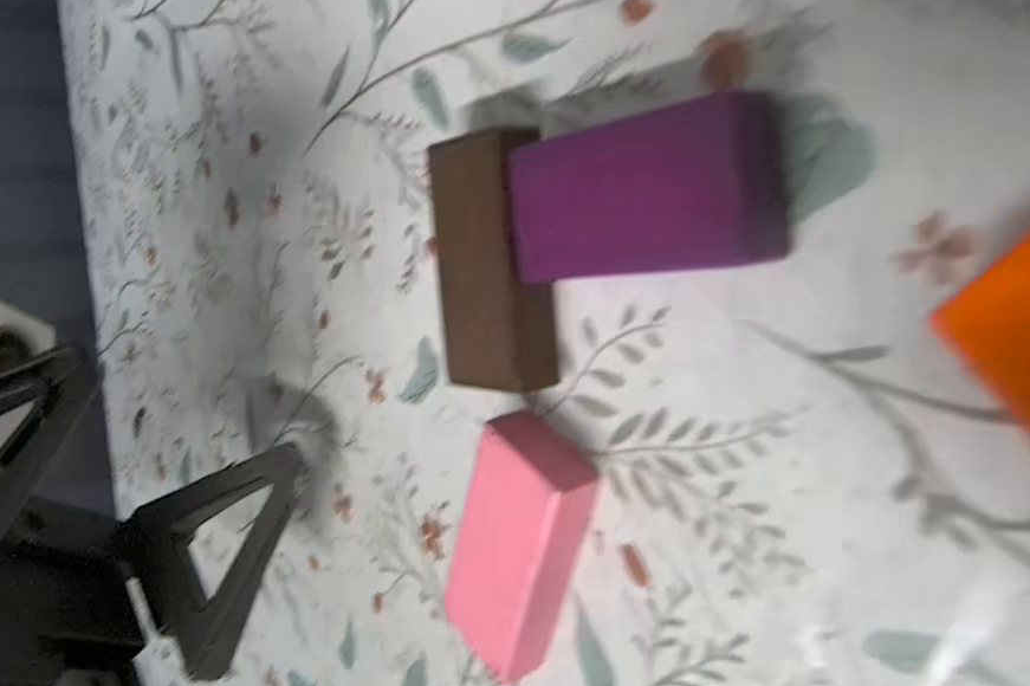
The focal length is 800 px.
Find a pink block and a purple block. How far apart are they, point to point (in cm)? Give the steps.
Pink block: pixel (530, 504), depth ≈ 19.1 cm
Purple block: pixel (641, 194), depth ≈ 15.6 cm
Difference across the image ≈ 6.7 cm
Depth difference = 19.1 − 15.6 = 3.5 cm
Total distance = √(difference across the image² + depth difference²) = √(6.7² + 3.5²) = 7.6 cm
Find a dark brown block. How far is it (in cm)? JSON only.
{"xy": [499, 317], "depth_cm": 19.5}
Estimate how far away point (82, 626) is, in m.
0.26
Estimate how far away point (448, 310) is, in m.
0.21
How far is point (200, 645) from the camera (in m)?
0.27
